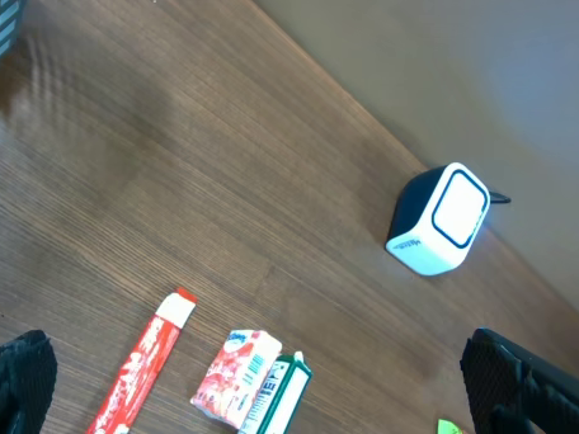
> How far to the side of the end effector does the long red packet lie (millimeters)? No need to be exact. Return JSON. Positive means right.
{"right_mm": -92}
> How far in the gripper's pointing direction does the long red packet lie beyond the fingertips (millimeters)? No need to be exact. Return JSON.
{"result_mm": 172}
